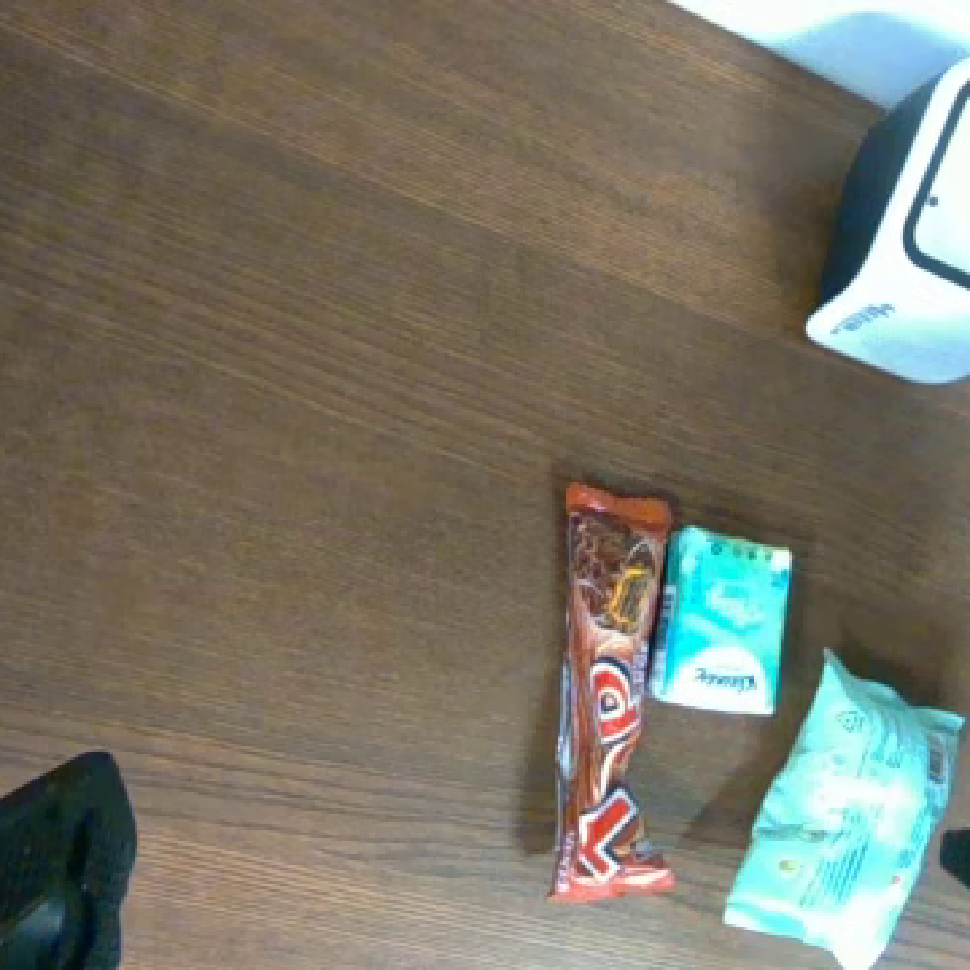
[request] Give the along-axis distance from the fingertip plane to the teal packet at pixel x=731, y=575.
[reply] roughly 25.5 cm
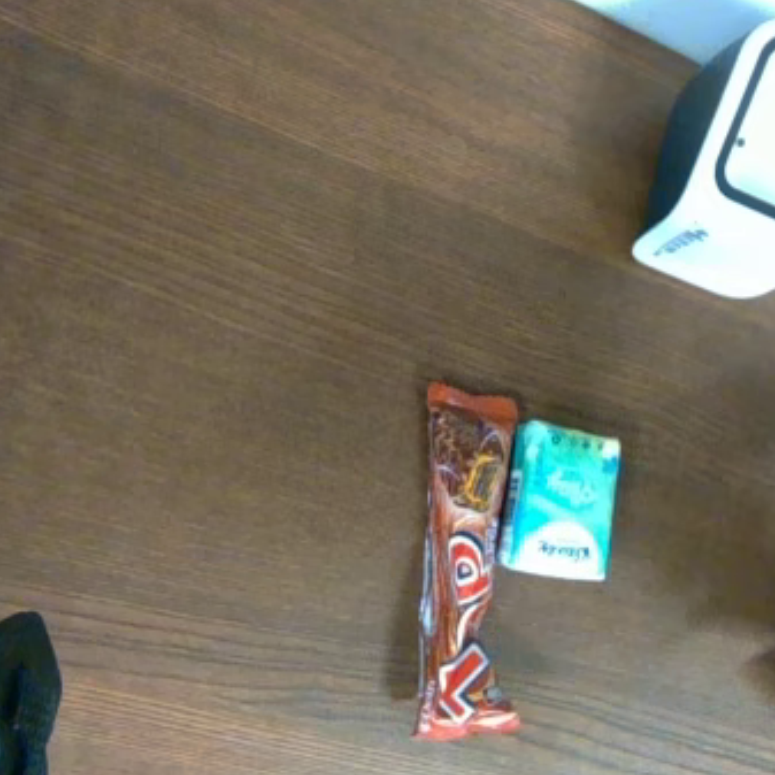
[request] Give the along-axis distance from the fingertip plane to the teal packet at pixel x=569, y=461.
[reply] roughly 25.5 cm
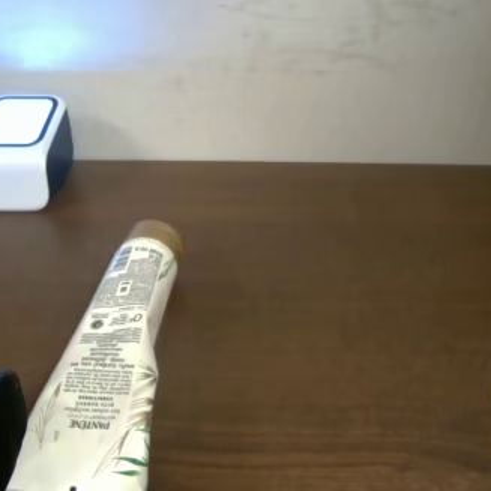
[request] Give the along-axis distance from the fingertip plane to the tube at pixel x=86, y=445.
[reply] roughly 10.1 cm
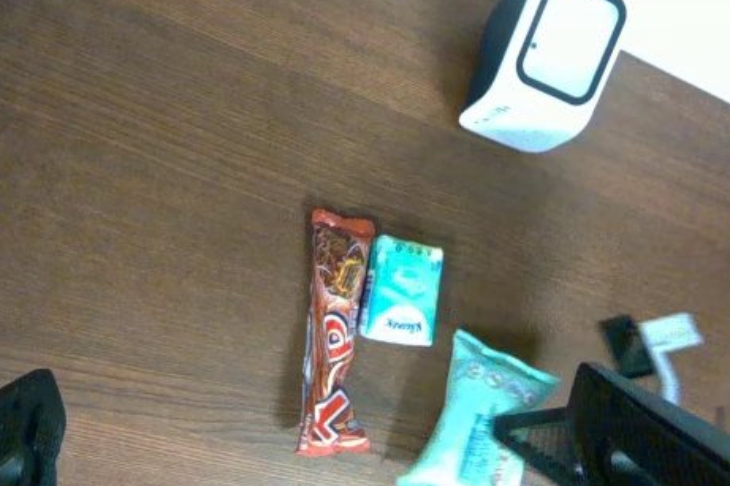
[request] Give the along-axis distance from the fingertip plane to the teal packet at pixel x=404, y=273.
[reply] roughly 25.0 cm
